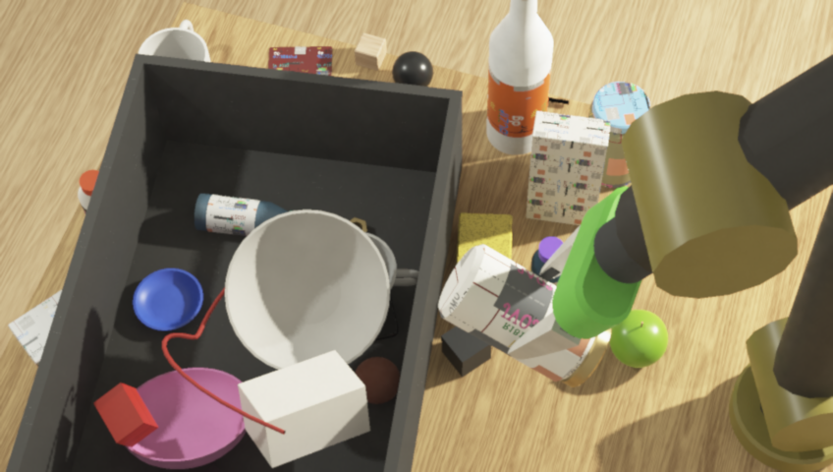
how about pixel 759,182, is it farther than 6 ft from the camera
Yes or no? Answer: no
what depth is the bowl at 306,289 at Answer: roughly 5.5 ft
What is the true 3D distance from the ball at 413,69 to pixel 95,383? Answer: roughly 1.9 ft
Checking: how far is the bowl at 306,289 from the block at 126,415? Answer: roughly 0.8 ft
